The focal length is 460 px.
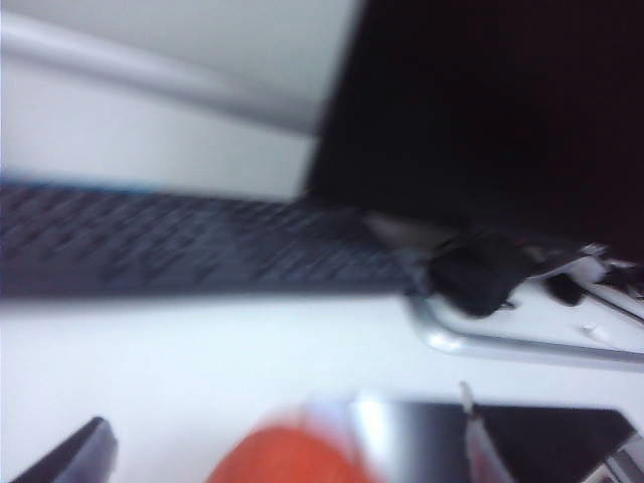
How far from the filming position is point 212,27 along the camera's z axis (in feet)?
1.393

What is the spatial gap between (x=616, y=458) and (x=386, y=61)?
0.308 m

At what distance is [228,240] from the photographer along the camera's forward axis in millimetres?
361

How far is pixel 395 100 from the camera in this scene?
0.980 ft

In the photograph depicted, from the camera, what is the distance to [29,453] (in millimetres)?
204

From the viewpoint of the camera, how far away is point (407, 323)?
0.383m

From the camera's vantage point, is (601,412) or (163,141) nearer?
(601,412)

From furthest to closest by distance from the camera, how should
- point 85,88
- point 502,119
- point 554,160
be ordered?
1. point 85,88
2. point 554,160
3. point 502,119

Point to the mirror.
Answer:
(543, 443)

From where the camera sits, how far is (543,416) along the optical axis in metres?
0.330

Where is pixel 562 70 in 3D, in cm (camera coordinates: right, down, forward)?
(15.7, -11.6, 31.0)

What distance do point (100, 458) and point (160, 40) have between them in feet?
1.376

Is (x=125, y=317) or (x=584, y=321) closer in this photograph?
(x=125, y=317)

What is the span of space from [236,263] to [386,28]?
0.616 ft

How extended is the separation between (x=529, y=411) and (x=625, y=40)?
0.864ft

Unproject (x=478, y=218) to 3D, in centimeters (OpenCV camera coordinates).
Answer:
(11.8, -1.9, 36.5)

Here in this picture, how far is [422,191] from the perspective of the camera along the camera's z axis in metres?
0.340

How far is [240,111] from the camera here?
0.456 meters

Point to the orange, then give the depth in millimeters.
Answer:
[287, 462], 162 millimeters
